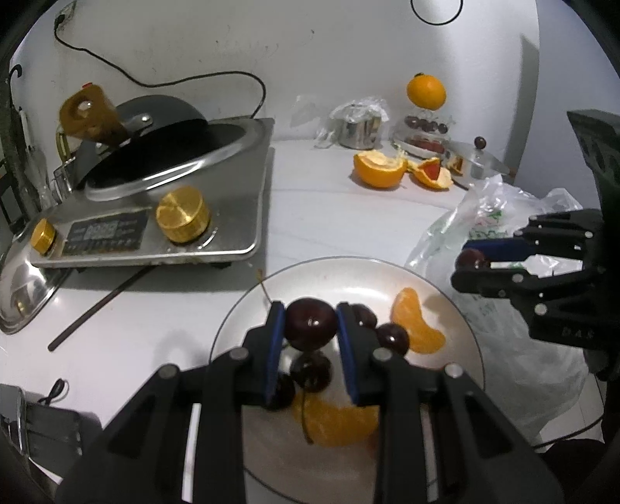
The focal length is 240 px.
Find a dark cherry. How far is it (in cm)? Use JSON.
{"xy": [311, 323], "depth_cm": 10.9}
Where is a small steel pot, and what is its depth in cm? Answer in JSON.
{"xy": [359, 130], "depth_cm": 48.5}
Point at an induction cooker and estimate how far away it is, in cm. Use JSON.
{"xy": [174, 217], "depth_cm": 14.5}
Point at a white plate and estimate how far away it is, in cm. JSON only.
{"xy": [349, 279], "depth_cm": 19.5}
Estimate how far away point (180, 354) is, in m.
0.159
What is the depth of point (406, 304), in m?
0.170
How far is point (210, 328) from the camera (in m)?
0.181
